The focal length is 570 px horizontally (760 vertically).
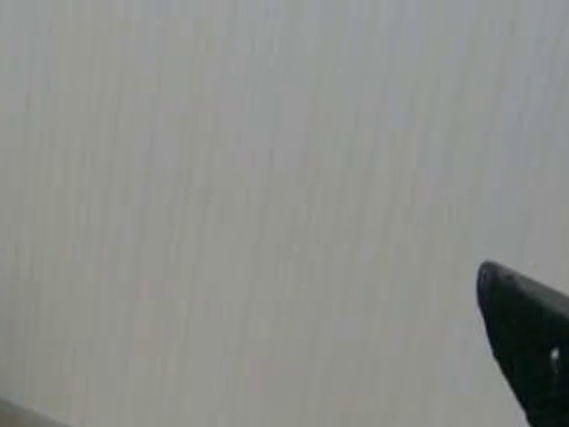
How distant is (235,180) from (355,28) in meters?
0.237

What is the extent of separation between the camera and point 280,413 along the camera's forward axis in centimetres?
93.2

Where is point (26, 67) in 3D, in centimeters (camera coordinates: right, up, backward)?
(-42.2, 18.1, -91.1)

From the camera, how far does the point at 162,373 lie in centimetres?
94.4

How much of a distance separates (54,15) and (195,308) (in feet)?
1.372

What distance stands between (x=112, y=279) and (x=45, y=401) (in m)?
0.226

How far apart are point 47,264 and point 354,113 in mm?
537

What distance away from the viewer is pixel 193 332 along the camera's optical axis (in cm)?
93.1

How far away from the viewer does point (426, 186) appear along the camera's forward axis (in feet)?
2.871

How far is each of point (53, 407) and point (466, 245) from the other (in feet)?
2.345

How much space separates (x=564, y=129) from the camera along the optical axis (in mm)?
851

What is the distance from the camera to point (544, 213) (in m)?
0.865

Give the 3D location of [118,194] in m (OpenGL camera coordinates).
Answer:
(-0.272, 0.023, -0.920)

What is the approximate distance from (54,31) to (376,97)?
505 mm

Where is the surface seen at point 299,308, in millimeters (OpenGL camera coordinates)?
(20, -113, -910)

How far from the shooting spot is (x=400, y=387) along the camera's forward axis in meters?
0.907

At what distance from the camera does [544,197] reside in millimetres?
862

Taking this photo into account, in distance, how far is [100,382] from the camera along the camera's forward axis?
37.69 inches
